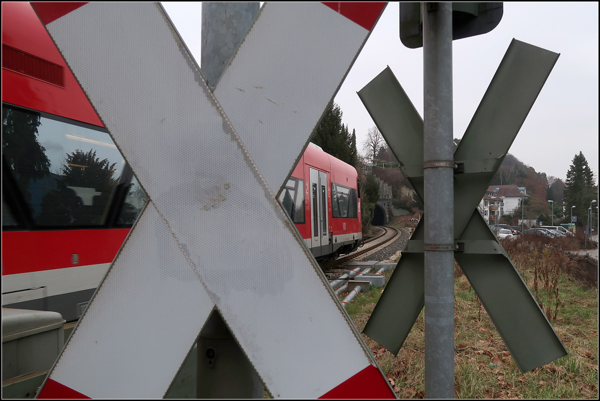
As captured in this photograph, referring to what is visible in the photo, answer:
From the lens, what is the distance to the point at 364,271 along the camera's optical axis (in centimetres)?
1125

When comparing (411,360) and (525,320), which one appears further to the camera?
(411,360)

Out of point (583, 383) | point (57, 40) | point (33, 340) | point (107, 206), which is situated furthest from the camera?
point (107, 206)

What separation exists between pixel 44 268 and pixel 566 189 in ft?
222

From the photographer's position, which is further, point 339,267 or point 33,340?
point 339,267

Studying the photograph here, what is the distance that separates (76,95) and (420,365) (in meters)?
4.64

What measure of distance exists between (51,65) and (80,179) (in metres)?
1.20

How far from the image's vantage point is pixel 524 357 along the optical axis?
1.56 meters

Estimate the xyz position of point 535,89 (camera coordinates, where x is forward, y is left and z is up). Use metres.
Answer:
(1.48, -0.89, 0.42)

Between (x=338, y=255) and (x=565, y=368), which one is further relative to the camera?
(x=338, y=255)

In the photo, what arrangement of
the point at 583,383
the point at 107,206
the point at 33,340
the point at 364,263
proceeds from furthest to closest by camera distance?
1. the point at 364,263
2. the point at 107,206
3. the point at 583,383
4. the point at 33,340

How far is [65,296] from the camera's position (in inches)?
159

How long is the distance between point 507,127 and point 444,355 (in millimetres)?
896

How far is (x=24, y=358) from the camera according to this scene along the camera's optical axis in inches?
76.1

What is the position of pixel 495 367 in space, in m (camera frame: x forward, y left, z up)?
(3.91, -1.94, -1.66)

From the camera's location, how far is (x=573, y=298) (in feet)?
25.9

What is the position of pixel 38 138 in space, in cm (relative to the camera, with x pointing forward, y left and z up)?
(393, 261, 62)

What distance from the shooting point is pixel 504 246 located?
39.2ft

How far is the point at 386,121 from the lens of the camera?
1734 millimetres

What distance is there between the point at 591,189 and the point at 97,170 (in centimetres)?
4598

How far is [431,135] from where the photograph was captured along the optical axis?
149cm

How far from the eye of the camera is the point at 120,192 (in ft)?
15.6

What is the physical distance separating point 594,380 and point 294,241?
13.2 ft
